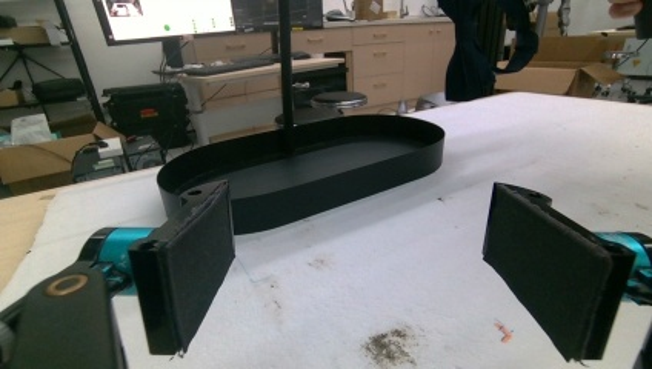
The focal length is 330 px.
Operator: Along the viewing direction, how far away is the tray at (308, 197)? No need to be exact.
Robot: 10 inches
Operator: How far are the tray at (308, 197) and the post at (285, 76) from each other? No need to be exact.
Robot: 6 inches
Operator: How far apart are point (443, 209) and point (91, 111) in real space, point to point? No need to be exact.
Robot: 113 inches
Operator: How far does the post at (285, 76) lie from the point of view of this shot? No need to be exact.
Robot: 14 inches
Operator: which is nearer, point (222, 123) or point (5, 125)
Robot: point (222, 123)
